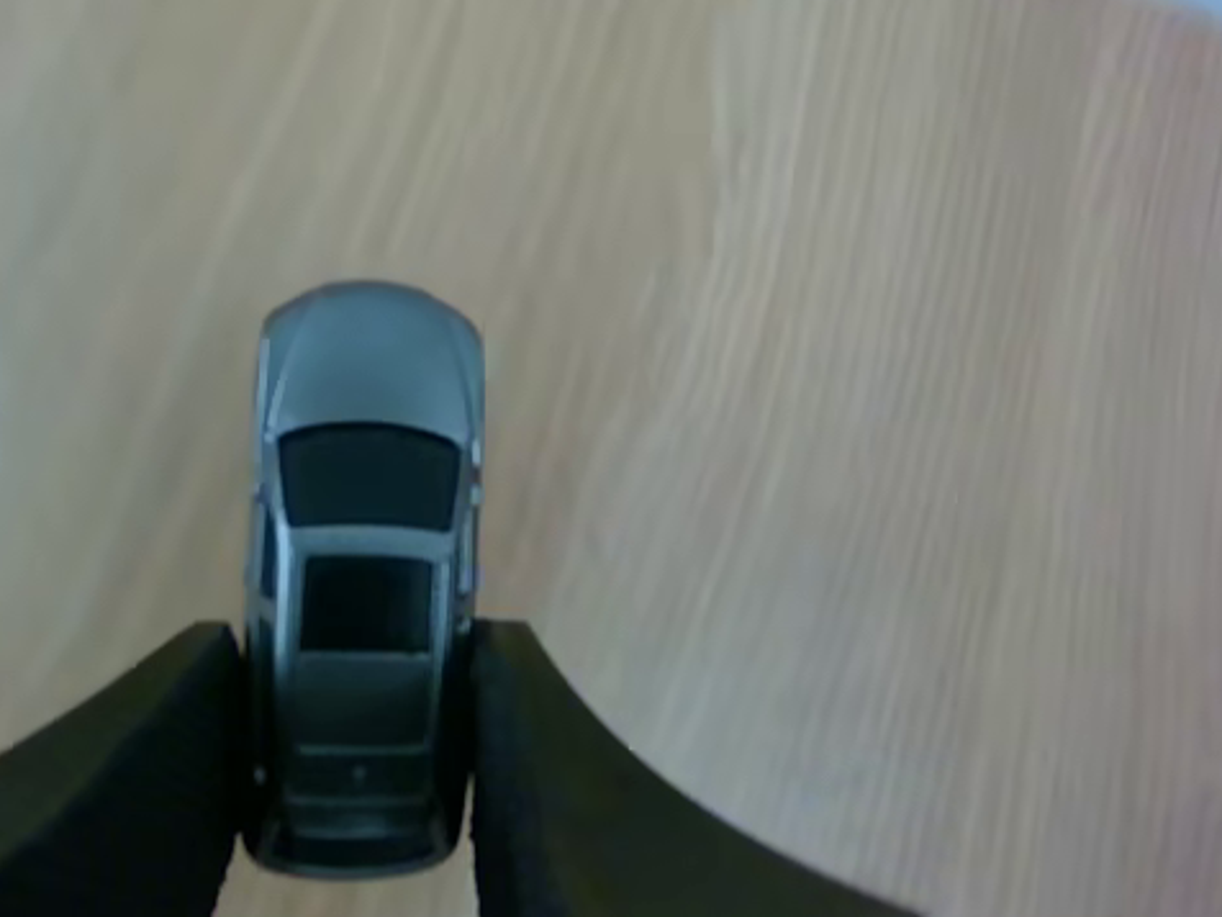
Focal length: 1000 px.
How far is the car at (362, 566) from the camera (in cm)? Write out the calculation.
Actual size ≈ 6.6 cm
Edge pixels: (351, 873), (373, 283)
Apparent size = √((373 − 351)² + (873 − 283)²) = 590 px
Distance from the camera = focal length × actual size / apparent size = 1000 × 6.6 / 590 = 11.2 cm
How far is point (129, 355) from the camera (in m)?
0.18
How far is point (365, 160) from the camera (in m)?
0.20
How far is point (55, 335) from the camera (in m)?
0.18
